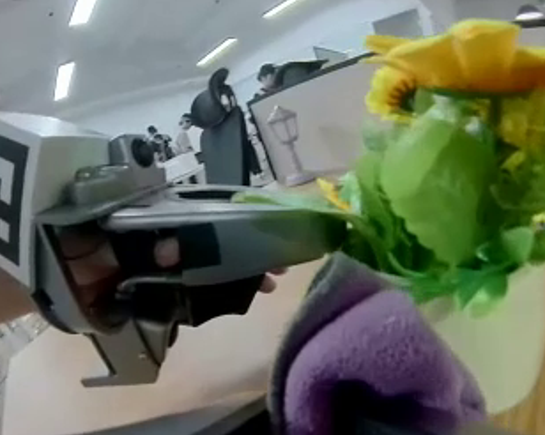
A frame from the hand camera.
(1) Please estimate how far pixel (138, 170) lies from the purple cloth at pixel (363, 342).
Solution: Somewhere around 14.3 centimeters.
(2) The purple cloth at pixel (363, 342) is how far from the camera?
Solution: Roughly 7.7 centimeters.
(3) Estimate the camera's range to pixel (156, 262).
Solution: 11.5 centimeters.
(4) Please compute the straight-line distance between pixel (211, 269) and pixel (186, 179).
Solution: roughly 363.0 centimeters
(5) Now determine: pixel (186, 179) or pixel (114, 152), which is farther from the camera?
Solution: Pixel (186, 179), it's more distant.
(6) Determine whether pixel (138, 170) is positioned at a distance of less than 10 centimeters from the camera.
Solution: no
